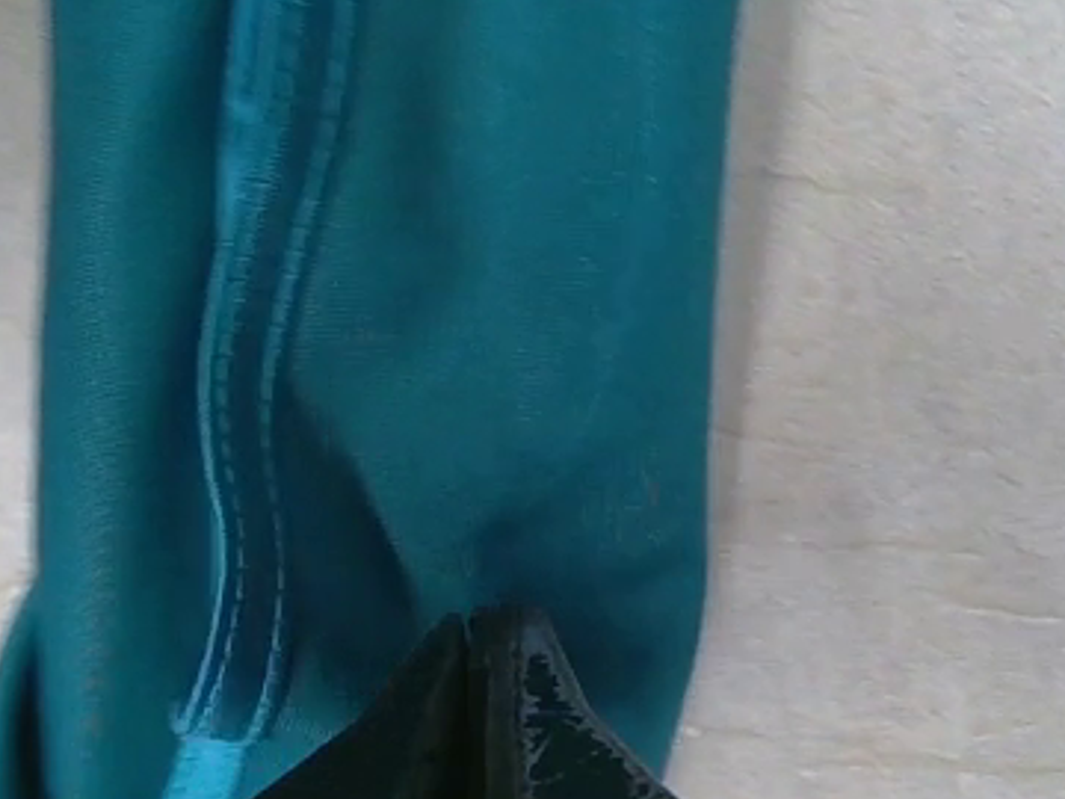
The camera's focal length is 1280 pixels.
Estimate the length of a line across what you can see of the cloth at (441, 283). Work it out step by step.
Physical span ≈ 8.1 cm
Endpoints: (48, 253), (712, 305)
Apparent span = √((712 − 48)² + (305 − 253)²) = 666 px
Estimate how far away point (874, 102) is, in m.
0.145
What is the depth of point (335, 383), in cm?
14.9
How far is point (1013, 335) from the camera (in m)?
0.153
